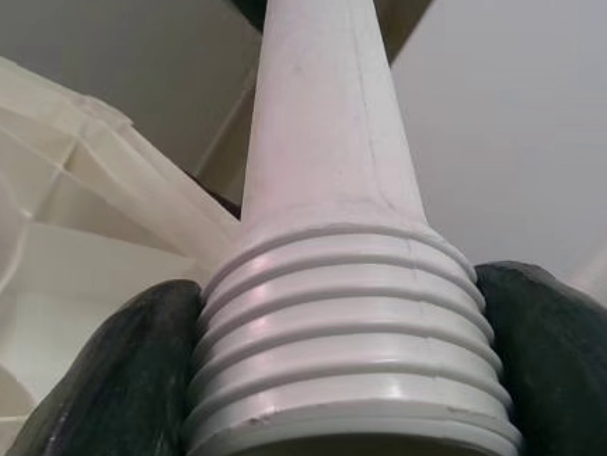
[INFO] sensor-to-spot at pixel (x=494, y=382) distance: 3 inches
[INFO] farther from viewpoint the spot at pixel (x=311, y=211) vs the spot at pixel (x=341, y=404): the spot at pixel (x=311, y=211)
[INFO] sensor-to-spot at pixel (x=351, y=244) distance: 3 inches
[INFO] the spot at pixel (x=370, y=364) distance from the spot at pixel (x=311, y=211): 1 inch
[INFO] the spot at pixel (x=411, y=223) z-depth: 3 inches
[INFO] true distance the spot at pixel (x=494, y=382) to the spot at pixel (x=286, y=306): 1 inch
